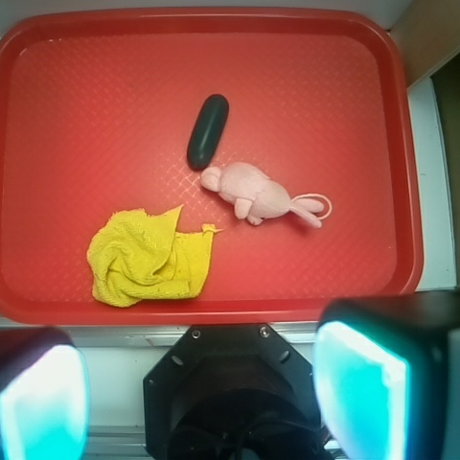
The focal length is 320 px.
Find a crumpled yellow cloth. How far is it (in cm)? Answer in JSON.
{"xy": [149, 258], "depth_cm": 27.9}
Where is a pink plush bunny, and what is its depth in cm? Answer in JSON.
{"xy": [256, 192], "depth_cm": 27.2}
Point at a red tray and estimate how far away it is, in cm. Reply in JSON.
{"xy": [84, 106], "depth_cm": 31.0}
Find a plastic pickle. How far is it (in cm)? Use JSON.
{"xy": [208, 132], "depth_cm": 29.5}
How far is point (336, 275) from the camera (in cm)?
30.0
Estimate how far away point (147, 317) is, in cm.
28.3
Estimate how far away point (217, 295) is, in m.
0.297
